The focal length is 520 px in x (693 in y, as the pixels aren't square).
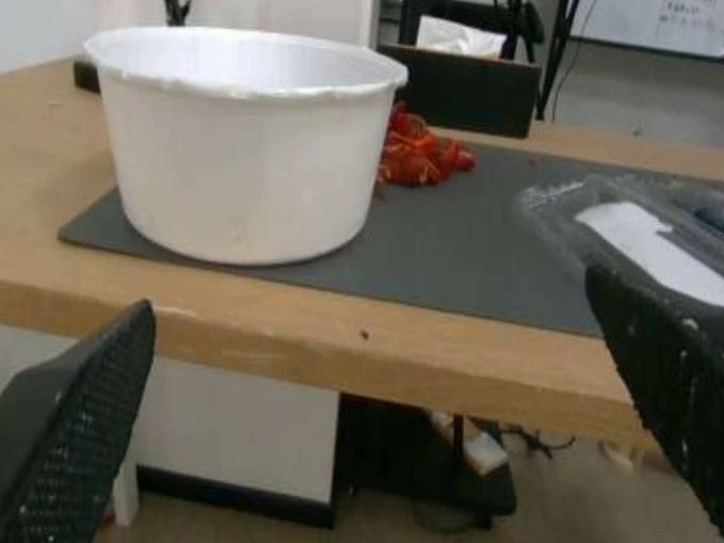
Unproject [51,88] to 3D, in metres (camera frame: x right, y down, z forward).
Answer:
(-0.415, -0.184, 0.657)

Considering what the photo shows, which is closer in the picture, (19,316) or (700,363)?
(700,363)

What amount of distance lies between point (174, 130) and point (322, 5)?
586mm

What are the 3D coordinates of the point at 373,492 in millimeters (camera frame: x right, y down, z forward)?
(27, 409, 1302)

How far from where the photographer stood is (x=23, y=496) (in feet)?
0.228

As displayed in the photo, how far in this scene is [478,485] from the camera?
50.44 inches

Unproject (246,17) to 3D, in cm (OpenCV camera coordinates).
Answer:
(-19.6, -32.4, 86.2)

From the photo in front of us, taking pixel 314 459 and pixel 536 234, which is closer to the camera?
pixel 536 234

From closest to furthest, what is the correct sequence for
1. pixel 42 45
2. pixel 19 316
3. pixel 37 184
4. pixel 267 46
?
1. pixel 19 316
2. pixel 37 184
3. pixel 267 46
4. pixel 42 45

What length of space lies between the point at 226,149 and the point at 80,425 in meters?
0.219

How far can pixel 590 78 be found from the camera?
2848 millimetres

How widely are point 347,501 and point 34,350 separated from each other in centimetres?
76.6

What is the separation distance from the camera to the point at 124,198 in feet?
1.122

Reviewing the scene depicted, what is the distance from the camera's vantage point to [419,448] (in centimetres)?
133.9

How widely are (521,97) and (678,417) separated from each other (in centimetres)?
69.5

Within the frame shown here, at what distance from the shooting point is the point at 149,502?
46.37 inches

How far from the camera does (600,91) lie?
2871 millimetres

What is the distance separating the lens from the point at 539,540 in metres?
1.276

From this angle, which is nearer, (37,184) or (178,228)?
(178,228)

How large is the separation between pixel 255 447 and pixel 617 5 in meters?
2.285

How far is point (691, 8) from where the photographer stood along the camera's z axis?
245.4cm

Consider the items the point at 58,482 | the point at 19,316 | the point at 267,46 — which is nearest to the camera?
the point at 58,482

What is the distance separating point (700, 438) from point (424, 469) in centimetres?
125.7
